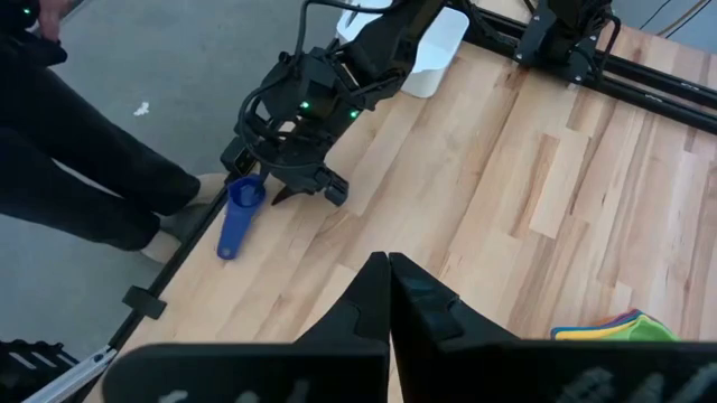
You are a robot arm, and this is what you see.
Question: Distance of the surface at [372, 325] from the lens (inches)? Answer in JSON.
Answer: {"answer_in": 2.5}

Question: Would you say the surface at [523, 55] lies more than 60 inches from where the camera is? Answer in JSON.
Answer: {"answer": false}

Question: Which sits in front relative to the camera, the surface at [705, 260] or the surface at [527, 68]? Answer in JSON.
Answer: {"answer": "surface at [705, 260]"}

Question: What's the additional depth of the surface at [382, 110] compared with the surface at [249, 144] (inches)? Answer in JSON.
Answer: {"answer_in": 6.2}

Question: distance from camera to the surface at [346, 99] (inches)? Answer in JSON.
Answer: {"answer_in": 17.1}

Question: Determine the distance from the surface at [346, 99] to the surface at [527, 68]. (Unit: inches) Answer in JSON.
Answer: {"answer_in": 16.5}

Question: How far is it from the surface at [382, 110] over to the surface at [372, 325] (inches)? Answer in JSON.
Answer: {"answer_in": 23.6}

